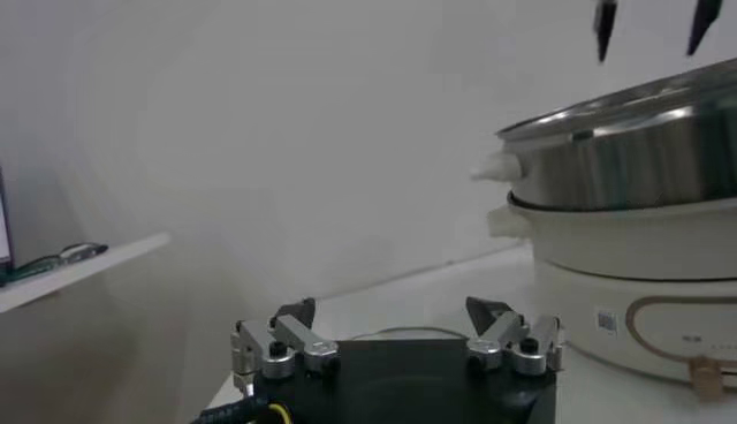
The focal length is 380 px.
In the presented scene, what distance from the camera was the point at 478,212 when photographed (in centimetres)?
67.8

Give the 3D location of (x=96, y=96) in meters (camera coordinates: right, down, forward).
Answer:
(-0.496, -0.214, 0.673)

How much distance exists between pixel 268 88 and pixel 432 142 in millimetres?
299

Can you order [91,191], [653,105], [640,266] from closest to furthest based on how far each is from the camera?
[653,105], [640,266], [91,191]

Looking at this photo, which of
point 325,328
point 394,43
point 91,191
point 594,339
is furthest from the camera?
point 91,191

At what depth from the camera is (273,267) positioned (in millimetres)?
717

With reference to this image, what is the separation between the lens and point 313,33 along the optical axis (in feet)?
2.08

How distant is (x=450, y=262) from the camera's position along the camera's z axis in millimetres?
697

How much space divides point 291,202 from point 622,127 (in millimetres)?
542

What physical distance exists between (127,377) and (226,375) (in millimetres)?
211

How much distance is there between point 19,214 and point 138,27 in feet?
1.42

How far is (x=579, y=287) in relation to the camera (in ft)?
1.04

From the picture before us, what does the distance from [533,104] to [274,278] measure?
0.56m

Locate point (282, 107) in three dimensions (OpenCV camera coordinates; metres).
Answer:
(-0.156, -0.188, 0.660)

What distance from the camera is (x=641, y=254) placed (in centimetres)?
26.9

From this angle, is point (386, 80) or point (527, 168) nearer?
point (527, 168)

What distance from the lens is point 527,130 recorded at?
32.0 centimetres

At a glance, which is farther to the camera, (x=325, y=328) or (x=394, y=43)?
(x=394, y=43)

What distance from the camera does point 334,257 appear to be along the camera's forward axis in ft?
2.32

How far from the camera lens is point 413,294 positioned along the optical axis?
0.61m

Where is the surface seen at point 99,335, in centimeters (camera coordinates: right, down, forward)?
(-55.3, 24.3, 75.9)

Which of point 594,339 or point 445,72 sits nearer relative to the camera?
point 594,339

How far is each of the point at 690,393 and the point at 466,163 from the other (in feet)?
1.47
